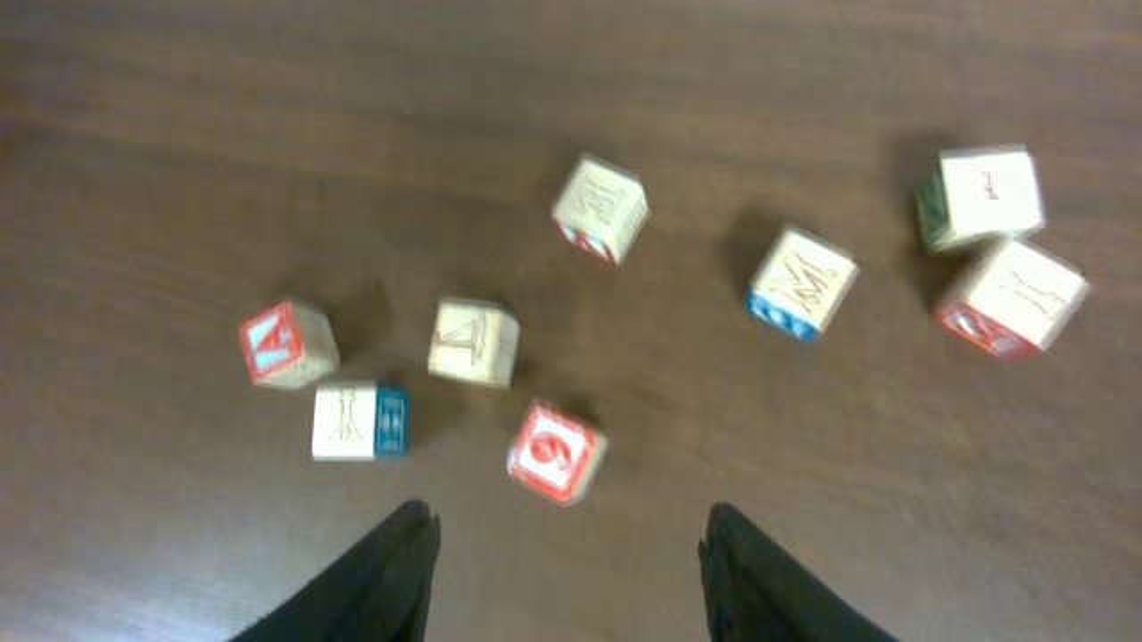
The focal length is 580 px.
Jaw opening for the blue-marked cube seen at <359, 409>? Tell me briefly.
Around 1.6 inches across.
